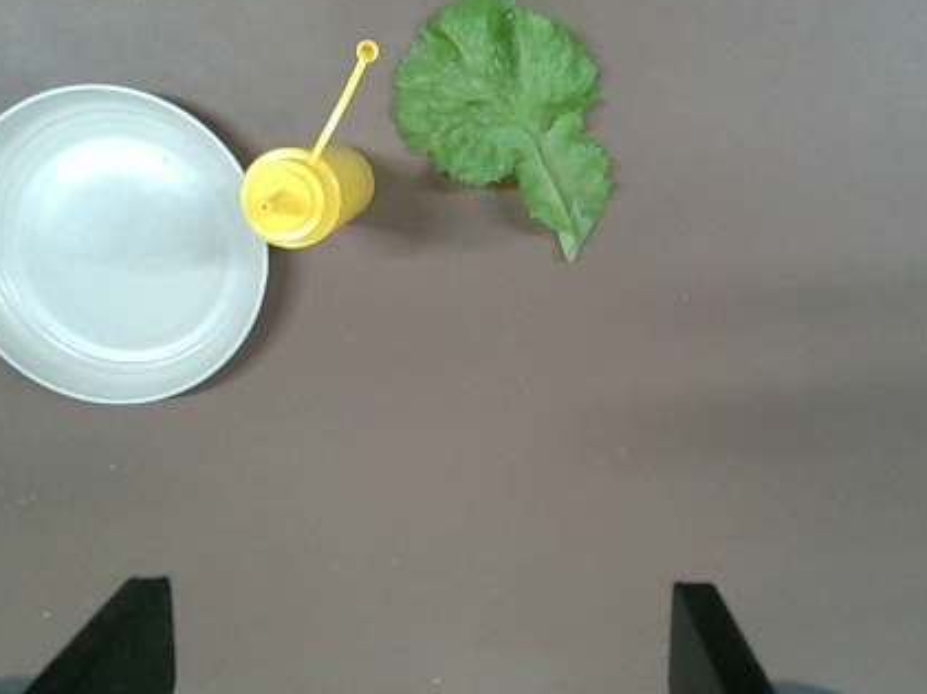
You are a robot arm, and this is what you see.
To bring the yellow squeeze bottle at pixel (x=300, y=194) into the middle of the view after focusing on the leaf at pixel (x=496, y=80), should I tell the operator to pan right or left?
Left.
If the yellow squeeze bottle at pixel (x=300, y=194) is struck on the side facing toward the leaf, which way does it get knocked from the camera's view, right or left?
Left.
